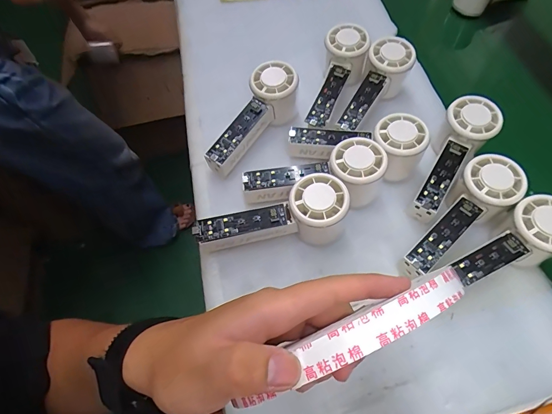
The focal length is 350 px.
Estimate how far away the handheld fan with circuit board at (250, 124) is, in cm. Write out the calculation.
Opposite edges: (290, 65), (223, 177)
Real span ≈ 15.8 cm
Span in pixels = √((290 - 223)² + (177 - 65)²) = 131 px
Depth = focal length · real span / span in pixels = 350 · 15.8 / 131 = 42.2 cm
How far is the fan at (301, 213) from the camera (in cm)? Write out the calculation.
Opposite edges: (203, 252), (348, 191)
Real span ≈ 16.0 cm
Span in pixels = √((348 - 203)² + (252 - 191)²) = 157 px
Depth = focal length · real span / span in pixels = 350 · 16.0 / 157 = 35.7 cm
